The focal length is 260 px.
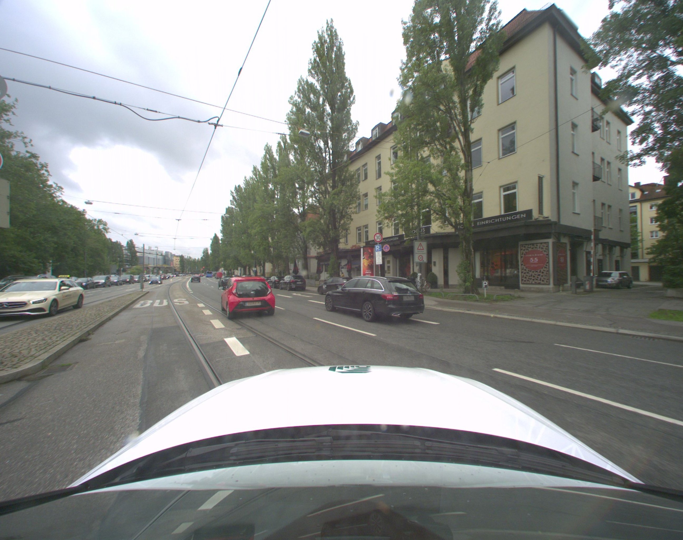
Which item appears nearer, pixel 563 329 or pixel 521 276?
pixel 563 329

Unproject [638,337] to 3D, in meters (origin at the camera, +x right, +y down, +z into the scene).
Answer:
(7.39, 1.73, 6.45)

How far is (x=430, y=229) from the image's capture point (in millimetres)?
23559

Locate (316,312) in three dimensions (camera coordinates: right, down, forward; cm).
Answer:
(-121, 176, 1043)

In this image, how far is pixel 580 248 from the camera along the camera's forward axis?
19479 mm

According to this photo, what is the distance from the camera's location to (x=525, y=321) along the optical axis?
8.67 metres

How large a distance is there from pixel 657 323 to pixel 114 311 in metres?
18.5

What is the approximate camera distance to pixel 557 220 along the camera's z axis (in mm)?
16903

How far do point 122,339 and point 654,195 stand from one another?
3210 inches

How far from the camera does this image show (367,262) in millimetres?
24252

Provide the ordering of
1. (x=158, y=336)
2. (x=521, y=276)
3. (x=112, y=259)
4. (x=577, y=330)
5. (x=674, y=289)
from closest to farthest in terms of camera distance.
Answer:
(x=112, y=259), (x=158, y=336), (x=577, y=330), (x=674, y=289), (x=521, y=276)

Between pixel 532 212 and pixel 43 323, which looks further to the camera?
pixel 532 212

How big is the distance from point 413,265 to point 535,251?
11.4 m

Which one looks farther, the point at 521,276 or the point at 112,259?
the point at 521,276

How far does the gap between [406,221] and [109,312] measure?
15.0 metres

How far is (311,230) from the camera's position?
26.2m

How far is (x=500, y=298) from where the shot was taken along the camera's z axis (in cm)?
1457

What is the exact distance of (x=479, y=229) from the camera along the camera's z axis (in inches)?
818

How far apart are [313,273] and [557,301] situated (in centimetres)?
4594

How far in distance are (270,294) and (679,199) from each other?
109 feet

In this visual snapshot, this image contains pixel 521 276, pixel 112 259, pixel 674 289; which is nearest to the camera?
pixel 112 259

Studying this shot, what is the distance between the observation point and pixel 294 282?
2587 centimetres

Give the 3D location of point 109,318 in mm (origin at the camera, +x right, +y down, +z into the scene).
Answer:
(-8354, 1729, 9020)
